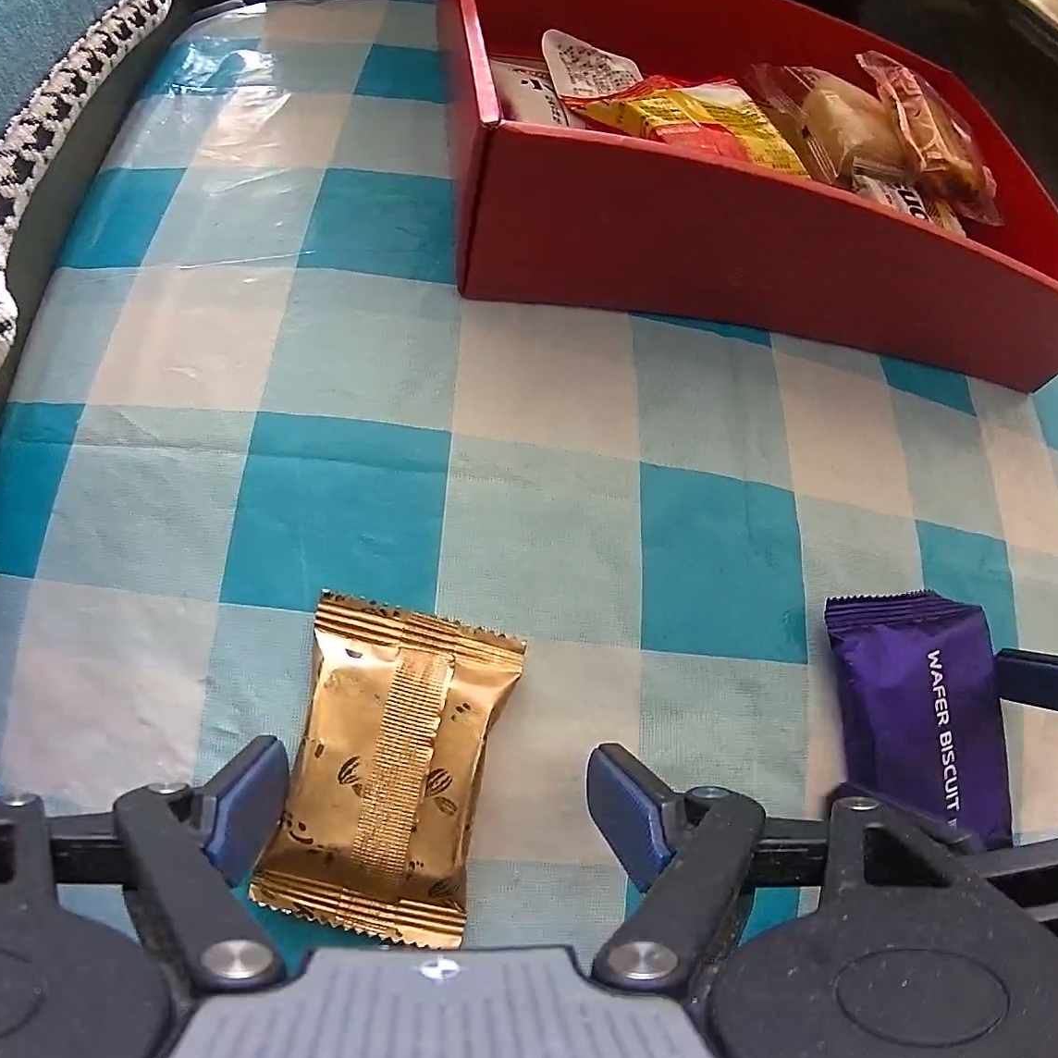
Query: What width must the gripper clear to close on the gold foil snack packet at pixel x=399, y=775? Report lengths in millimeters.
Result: Looks like 41 millimeters.
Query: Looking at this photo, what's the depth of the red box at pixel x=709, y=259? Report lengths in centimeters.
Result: I'd estimate 17.5 centimeters.
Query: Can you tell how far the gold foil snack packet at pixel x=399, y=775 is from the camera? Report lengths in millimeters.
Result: Depth: 149 millimeters.
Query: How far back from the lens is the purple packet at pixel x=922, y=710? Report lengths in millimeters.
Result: 158 millimeters or so.
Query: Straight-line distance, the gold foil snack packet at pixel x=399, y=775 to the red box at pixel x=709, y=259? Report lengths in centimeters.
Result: 16.6 centimeters
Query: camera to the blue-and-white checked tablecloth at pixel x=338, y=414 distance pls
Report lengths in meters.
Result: The blue-and-white checked tablecloth at pixel x=338, y=414 sits about 0.185 meters away.
